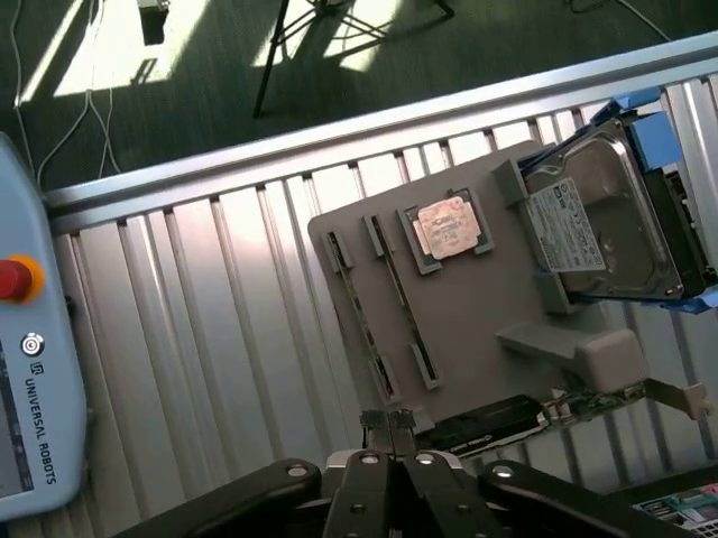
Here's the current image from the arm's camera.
Depth-wise, how much farther is pixel (62, 164) than pixel (72, 188), in m?
Answer:
Just about 0.84 m.
which one is more distant pixel (431, 380) or pixel (75, 109)
Answer:
The more distant is pixel (75, 109).
what's the real distance pixel (75, 109) to pixel (431, 380)
I need it in m.
Answer:
1.33 m or so.
Does the gap between the lens and pixel (255, 79) exceed 0.9 m? Yes or no?
Answer:
yes
At what distance from the camera does pixel (107, 239) appear, in m?
Answer:
The camera is 0.37 m from pixel (107, 239).
What's the distance from my viewpoint to pixel (255, 130), in m?
Answer:
Depth: 1.21 m.
Quick check: how far is pixel (62, 164) from pixel (255, 79), in m?
Answer:
About 0.58 m.
Estimate how far pixel (255, 130) lies from pixel (107, 239) in the physical scene. I need it in m.
Answer:
0.92 m or so.
